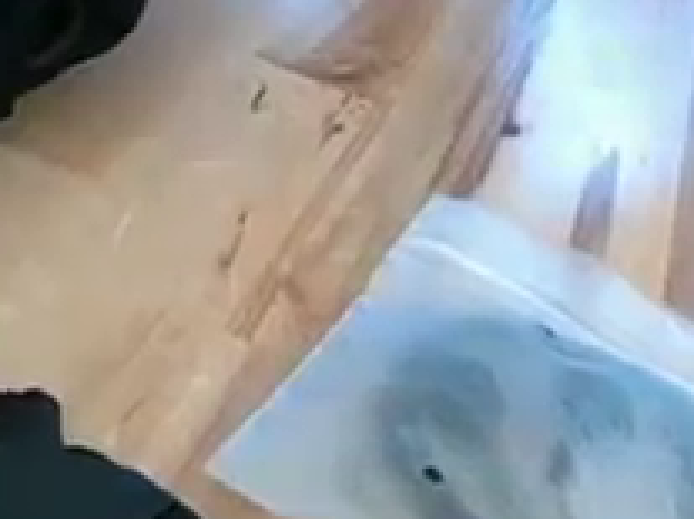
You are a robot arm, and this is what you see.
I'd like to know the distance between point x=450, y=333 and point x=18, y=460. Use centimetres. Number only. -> 10.2
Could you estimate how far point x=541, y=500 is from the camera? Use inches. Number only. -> 8.1
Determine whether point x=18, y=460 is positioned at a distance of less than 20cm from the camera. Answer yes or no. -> yes
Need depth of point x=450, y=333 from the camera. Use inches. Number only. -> 9.3
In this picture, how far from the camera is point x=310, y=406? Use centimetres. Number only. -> 20.9
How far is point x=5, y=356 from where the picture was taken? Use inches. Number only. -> 7.9
